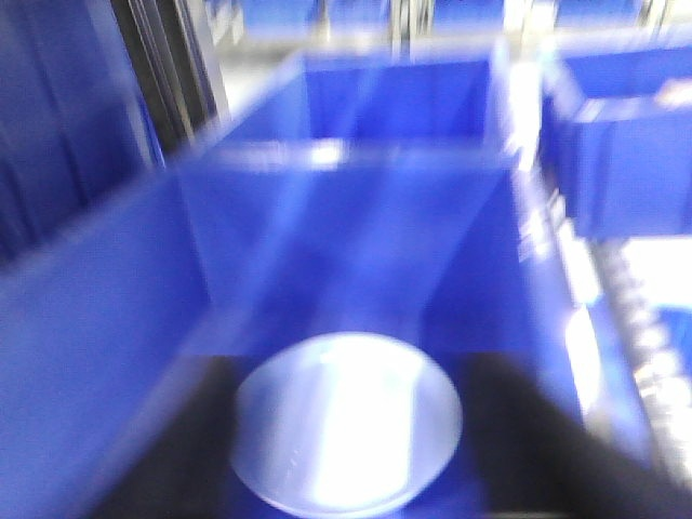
The estimated depth of the deep-blue bin at (389, 216) from the camera is 514mm.
The estimated depth of the white round plate at (346, 427) from the camera is 424mm.
The estimated depth of the point at (306, 282) from the camera is 569mm.
The estimated depth of the point at (438, 424) from the camera is 408mm.
The estimated depth of the point at (149, 330) from the camera is 491mm.
The estimated depth of the point at (571, 220) from the camera is 648mm.
